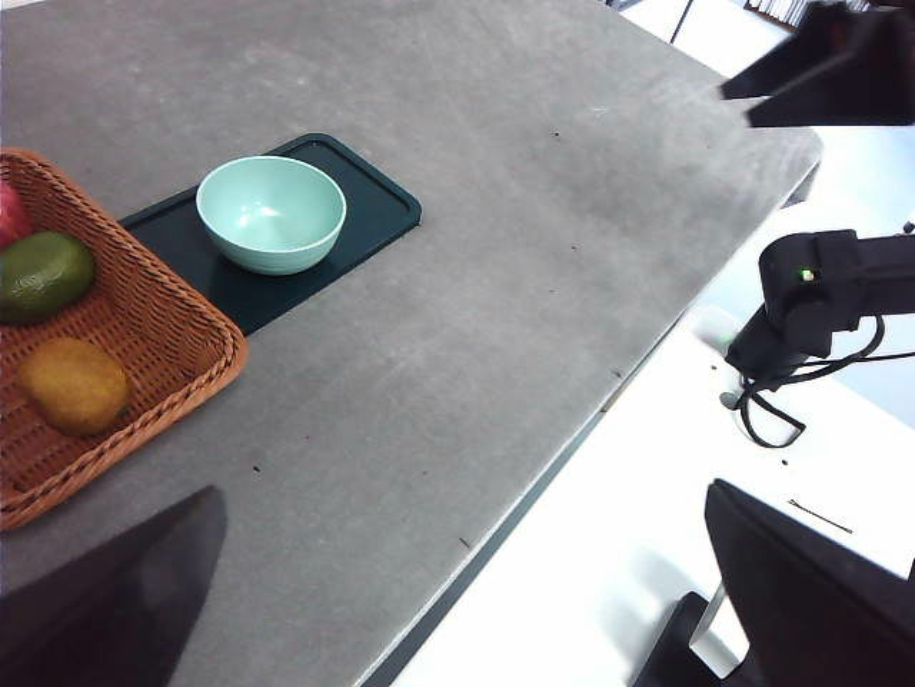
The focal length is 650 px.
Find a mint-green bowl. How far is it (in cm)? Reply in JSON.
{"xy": [272, 212], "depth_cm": 60.8}
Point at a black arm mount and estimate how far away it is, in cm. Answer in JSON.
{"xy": [829, 286], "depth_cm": 50.9}
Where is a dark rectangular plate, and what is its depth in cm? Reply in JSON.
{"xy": [365, 215], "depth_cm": 64.7}
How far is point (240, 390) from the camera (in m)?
0.503
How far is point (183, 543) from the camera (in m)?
0.106
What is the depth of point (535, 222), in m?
0.699
